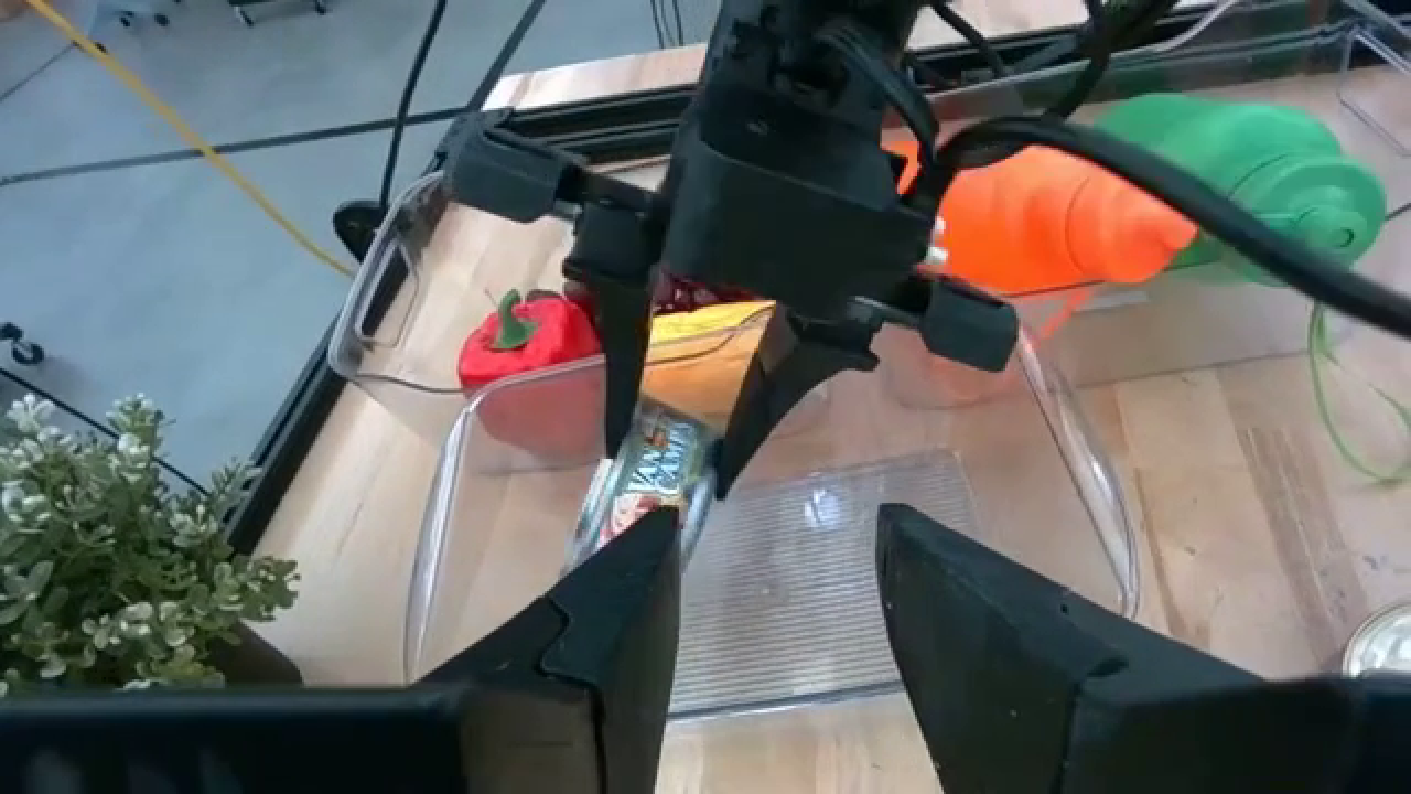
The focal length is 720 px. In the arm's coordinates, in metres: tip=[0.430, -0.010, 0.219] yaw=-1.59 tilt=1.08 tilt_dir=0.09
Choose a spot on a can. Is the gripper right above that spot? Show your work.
Can: pixel (647, 477)
Going straight down, the gripper lands: below the picture
Error right in the picture ≈ -0.055 m
Error up in the picture ≈ 0.089 m
Picture right, in the arm's axes = (cos(yaw), sin(yaw)) = (cos(-1.59), sin(-1.59)) = (-0.019, -1.000)
Picture up, in the arm's axes = (-sin(yaw), cos(yaw)) = (1.000, -0.019)
Move = error right * picture right + error up * picture up = -0.055 * (-0.019, -1.000) + 0.089 * (1.000, -0.019) = (0.090, 0.053) m
New position = tip + move = (0.430, -0.010) + (0.090, 0.053) = (0.520, 0.043) m
Length of the move = sqrt(0.090^2 + 0.053^2) = 0.104 m
Lined up (within 0.02 m)? 0.104 >= 0.02, so no
